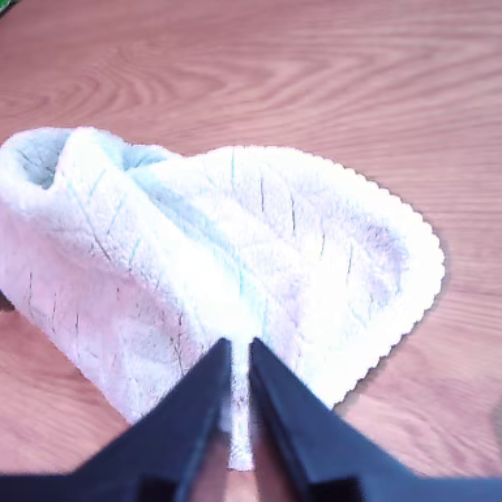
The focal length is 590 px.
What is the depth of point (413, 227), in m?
0.221
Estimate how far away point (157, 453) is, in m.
0.083
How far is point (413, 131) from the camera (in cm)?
25.2
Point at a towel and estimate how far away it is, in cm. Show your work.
Pixel: (197, 270)
Endpoints: (127, 420), (251, 146)
Size in pixels = √((251 − 127)² + (420 − 146)²) = 301 px
Physical size ≈ 13.2 cm
Distance = focal length × physical size / size in pixels = 590 × 13.2 / 301 = 25.9 cm
